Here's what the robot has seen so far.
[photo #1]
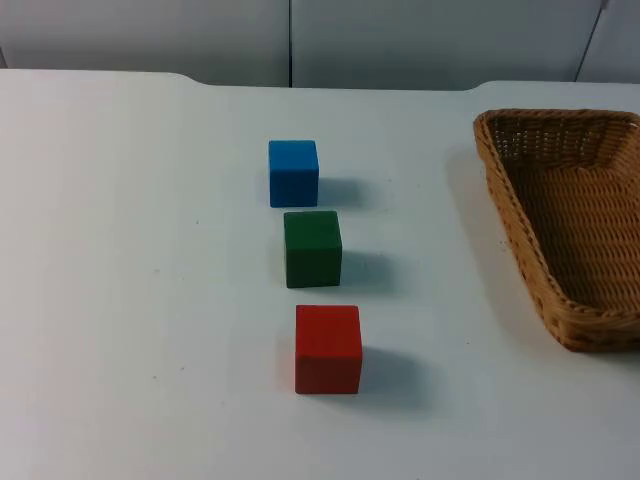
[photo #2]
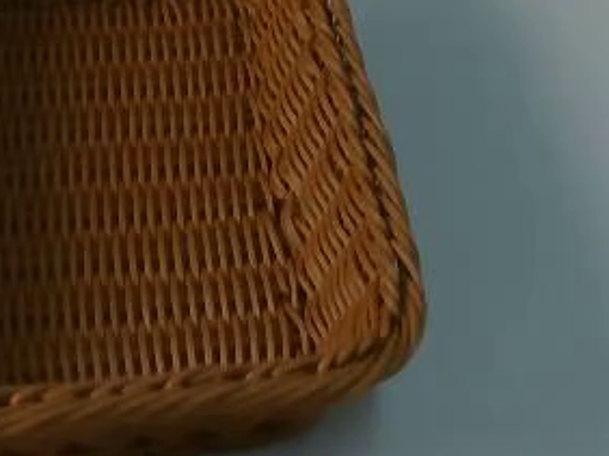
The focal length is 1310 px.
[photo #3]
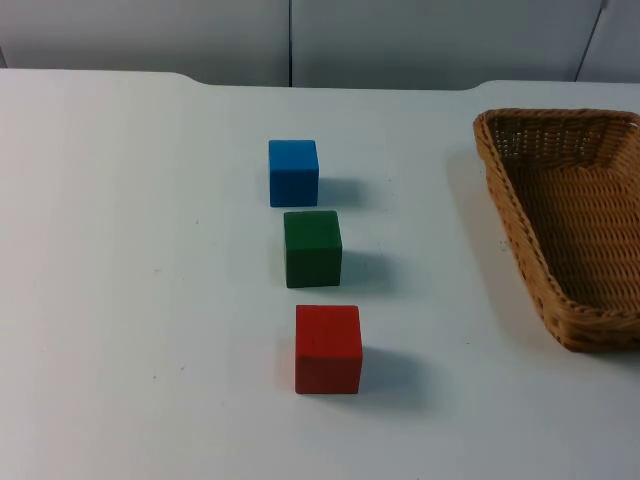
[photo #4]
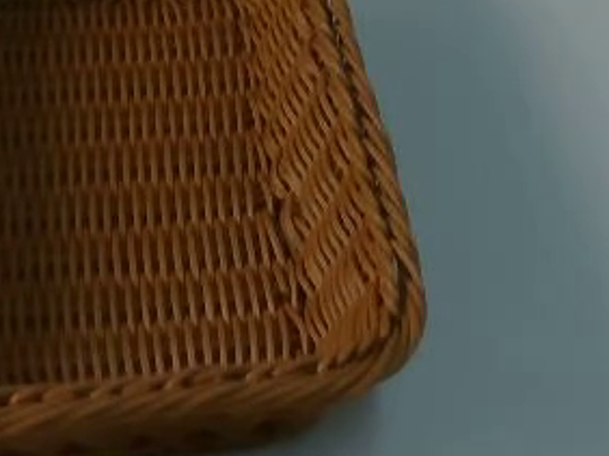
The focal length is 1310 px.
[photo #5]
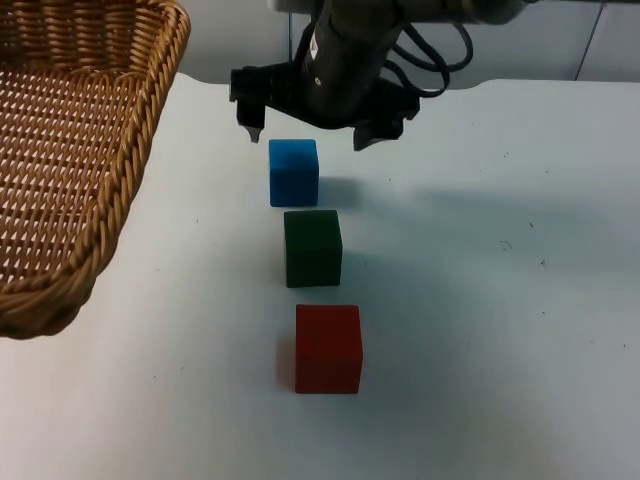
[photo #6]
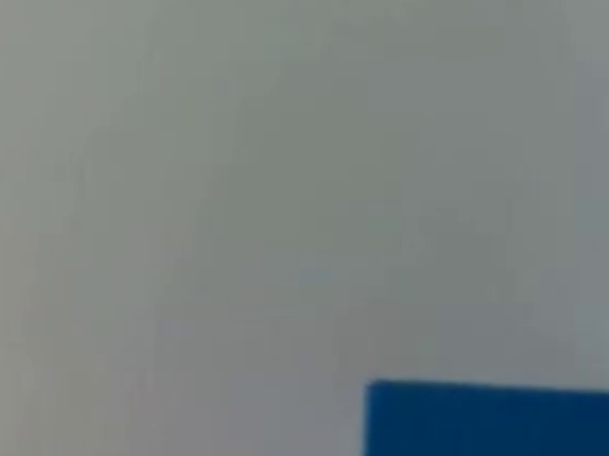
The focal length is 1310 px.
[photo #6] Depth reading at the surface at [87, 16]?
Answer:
216mm
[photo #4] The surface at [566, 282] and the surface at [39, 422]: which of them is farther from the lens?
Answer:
the surface at [566, 282]
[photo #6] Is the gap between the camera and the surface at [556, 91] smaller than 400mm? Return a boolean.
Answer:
true
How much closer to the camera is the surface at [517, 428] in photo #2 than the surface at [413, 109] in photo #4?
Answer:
109mm
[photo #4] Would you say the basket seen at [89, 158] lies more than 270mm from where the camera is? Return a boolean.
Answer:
true
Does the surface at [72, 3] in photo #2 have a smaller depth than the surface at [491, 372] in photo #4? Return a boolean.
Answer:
false
